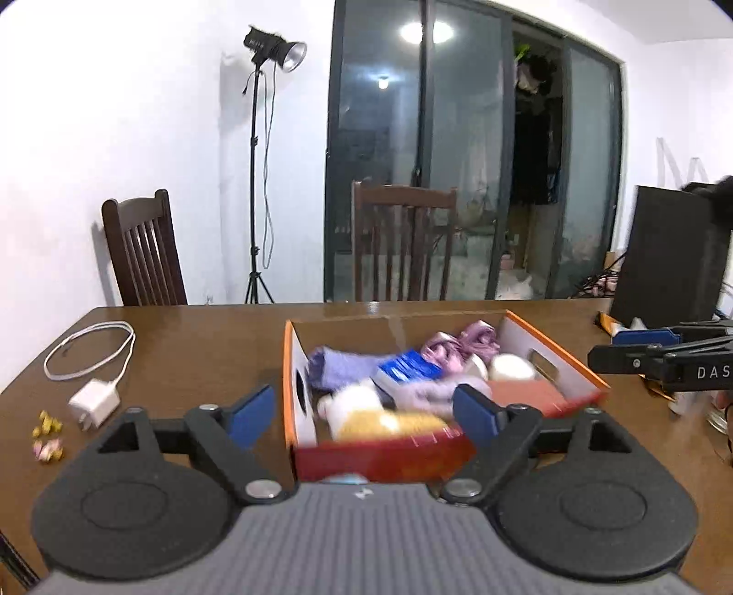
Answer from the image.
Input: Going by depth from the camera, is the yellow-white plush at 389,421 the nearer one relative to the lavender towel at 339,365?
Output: yep
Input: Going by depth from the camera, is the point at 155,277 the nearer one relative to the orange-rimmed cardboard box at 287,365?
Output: nope
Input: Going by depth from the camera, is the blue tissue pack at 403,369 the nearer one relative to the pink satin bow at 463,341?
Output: yep
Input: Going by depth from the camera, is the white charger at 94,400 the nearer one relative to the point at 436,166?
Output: yep
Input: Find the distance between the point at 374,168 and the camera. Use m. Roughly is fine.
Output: 1.93 meters or so.
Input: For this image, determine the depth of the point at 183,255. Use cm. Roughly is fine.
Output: The camera is 124 centimeters from the point at 183,255.
